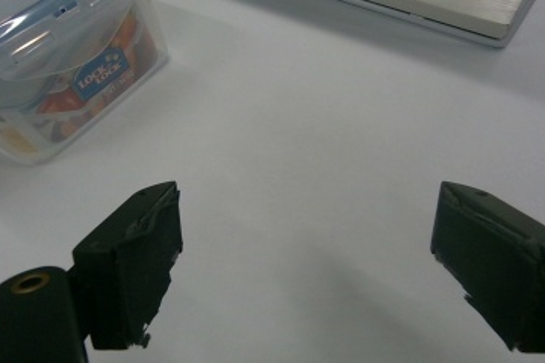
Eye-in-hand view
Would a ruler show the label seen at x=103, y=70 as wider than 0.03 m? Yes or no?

No

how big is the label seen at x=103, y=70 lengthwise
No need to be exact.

About 0.03 m

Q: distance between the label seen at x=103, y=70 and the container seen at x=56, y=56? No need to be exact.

About 0.03 m

